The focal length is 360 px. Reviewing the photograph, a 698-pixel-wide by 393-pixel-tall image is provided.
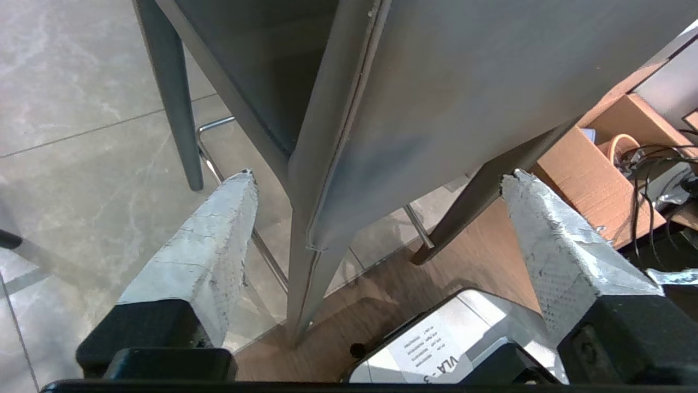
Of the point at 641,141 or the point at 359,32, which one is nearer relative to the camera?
the point at 359,32

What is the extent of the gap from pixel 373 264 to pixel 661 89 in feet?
3.099

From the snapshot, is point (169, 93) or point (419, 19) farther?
point (169, 93)

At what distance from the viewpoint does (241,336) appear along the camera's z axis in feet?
2.261

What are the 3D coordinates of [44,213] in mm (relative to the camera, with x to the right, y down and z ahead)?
(-615, 26, 708)

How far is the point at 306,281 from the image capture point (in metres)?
0.321

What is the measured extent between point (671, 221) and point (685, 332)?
1008 millimetres

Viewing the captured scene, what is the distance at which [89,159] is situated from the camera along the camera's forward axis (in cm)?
78.5

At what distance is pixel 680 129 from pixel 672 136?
6.0 cm

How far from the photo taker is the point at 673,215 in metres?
0.799

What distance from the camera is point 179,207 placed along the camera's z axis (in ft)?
2.565

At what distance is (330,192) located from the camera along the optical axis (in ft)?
0.625

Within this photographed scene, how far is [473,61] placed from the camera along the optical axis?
149mm

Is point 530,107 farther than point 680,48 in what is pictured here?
No

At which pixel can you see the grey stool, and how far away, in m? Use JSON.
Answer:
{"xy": [463, 82], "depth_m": 0.161}

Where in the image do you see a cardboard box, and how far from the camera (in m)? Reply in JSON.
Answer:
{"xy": [602, 161], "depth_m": 0.836}

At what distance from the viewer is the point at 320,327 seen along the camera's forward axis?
0.736m

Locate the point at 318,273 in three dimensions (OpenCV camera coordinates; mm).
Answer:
(-26, 64, 310)

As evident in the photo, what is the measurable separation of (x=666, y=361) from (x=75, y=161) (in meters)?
0.979
